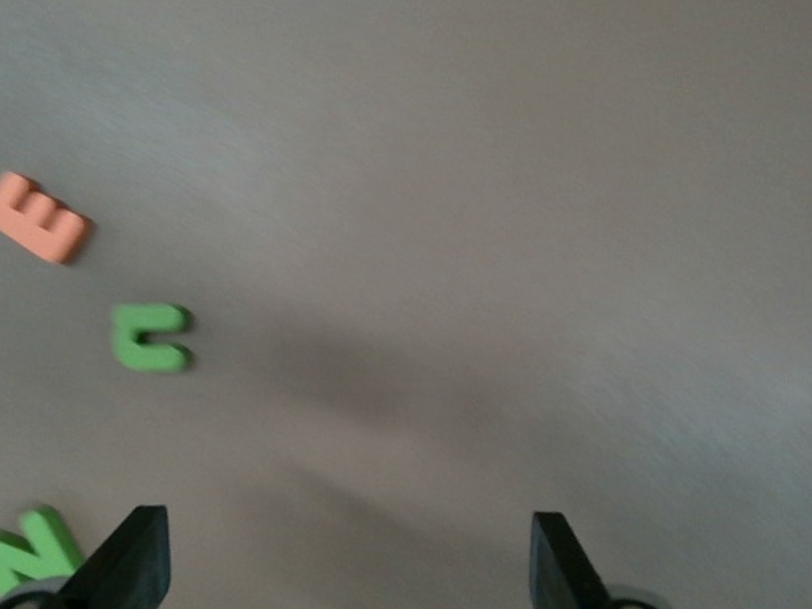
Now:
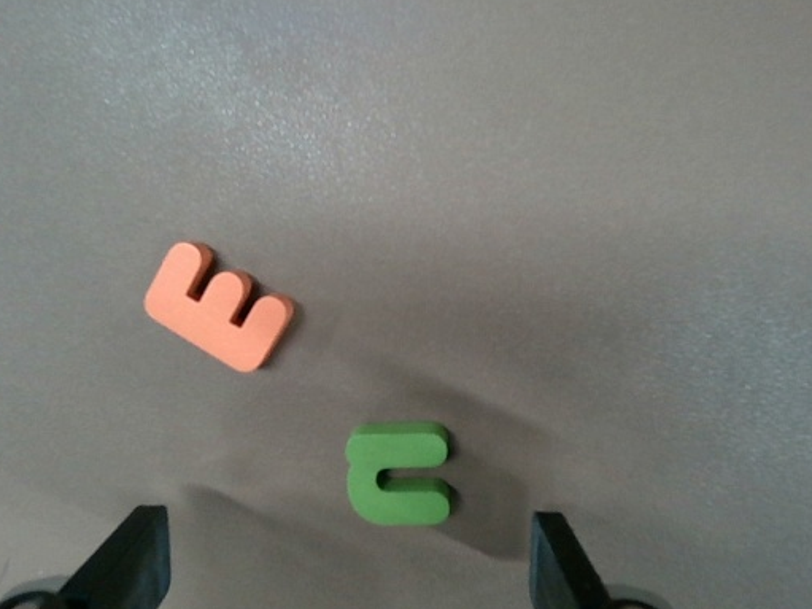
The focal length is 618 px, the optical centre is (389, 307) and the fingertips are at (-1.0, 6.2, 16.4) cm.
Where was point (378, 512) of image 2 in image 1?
[131, 359]
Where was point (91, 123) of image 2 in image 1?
out of view
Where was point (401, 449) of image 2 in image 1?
[150, 316]
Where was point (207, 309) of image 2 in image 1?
[24, 217]
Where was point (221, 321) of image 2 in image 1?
[33, 226]
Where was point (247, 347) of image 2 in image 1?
[51, 244]
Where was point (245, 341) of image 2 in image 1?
[50, 240]
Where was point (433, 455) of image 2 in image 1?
[172, 321]
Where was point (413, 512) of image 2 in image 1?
[157, 362]
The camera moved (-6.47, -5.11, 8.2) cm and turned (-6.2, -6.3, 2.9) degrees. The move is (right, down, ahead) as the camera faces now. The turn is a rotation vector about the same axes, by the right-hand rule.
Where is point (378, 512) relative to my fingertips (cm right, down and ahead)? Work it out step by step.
In image 1: (131, 359)
Lens distortion: small
Corrected for the turn = (131, 359) rotated by (6.2, 6.3, -2.9) degrees = (210, 302)
Parallax in y = 302 - 512 = -210 px
Pixels from centre = 302 - 307 = -5 px
Depth = (focal length * move down - pixels from centre * move ahead) / parallax = (618 * (-5.11) - (-5) * 8.2) / (-210) = (-3157.98 - (-41)) / (-210) = -3116.98 / (-210) = 14.8 cm
Right of the camera = (x - centre x) * depth / focal length = (378 - 389) * 14.8 / 618 = -0.3 cm
Down from the camera = (y - centre y) * depth / focal length = (512 - 307) * 14.8 / 618 = 4.9 cm
From the fingertips = (right, down, depth) - fingertips = (-0.3, 4.9, 14.8) - (-1.0, 6.2, 16.4) = (0.7, -1.3, -1.6) cm
Between the fingers? maybe
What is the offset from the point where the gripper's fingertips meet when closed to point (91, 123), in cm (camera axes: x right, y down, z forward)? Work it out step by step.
In image 1: out of view, so can't triangulate
Depth by eye: about 14.7 cm
Right of the camera = (x - centre x) * depth / focal length = (91 - 389) * 14.7 / 618 = -7.1 cm
Down from the camera = (y - centre y) * depth / focal length = (123 - 307) * 14.7 / 618 = -4.4 cm
From the fingertips = (right, down, depth) - fingertips = (-7.1, -4.4, 14.7) - (-1.0, 6.2, 16.4) = (-6.1, -10.6, -1.7) cm
Between the fingers? no
